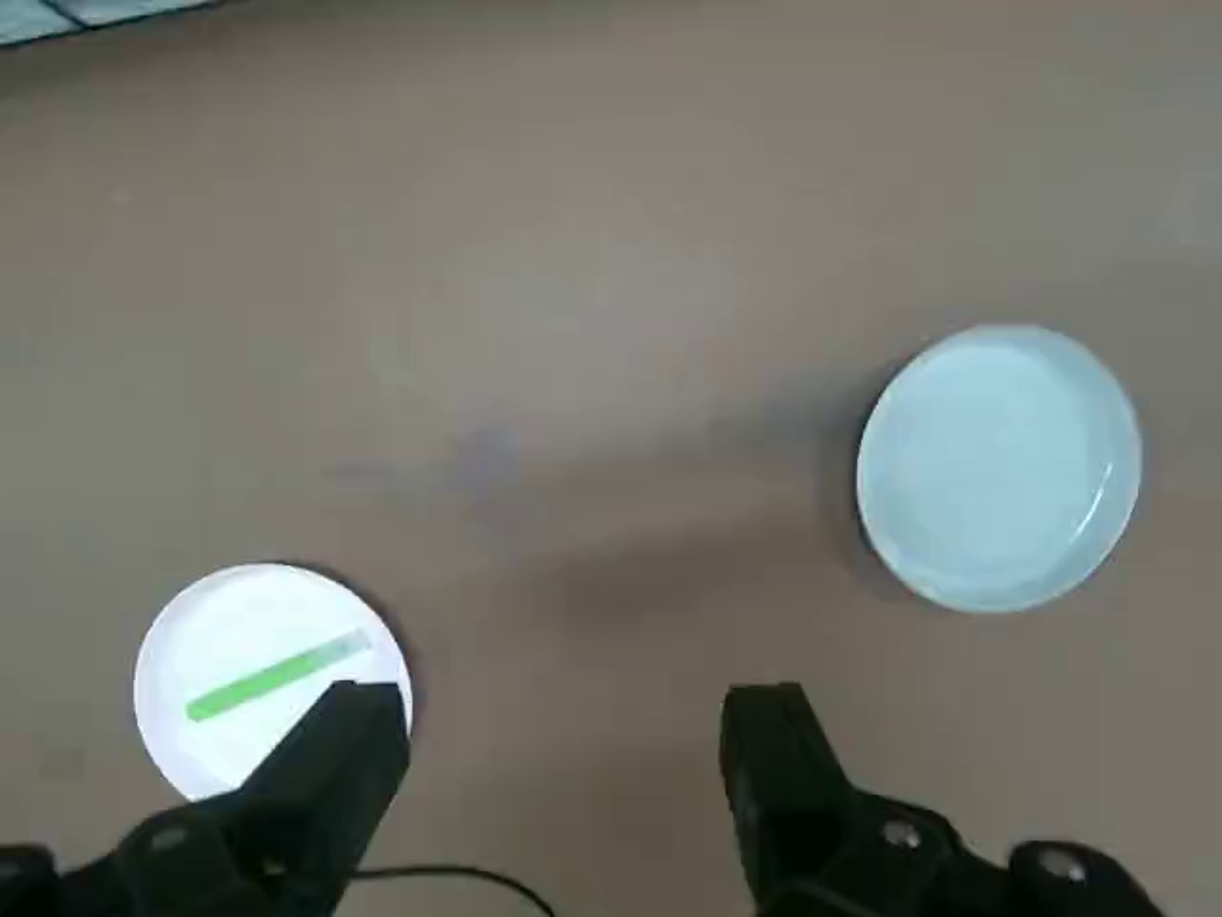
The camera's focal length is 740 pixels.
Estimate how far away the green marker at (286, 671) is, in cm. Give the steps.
Physical size ≈ 13.6 cm
Edges: (186, 715), (363, 639)
Size in the image = √((363 - 186)² + (715 - 639)²) = 193 px
Depth = focal length × physical size / size in the image = 740 × 13.6 / 193 = 52.1 cm
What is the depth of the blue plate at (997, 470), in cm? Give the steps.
Physical size ≈ 18.6 cm
Edges: (999, 325), (999, 612)
Size in the image = 612 - 325 = 287 px
Depth = focal length × physical size / size in the image = 740 × 18.6 / 287 = 48.0 cm
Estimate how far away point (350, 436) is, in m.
0.485
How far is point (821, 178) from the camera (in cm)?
46.9
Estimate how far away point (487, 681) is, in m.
0.500
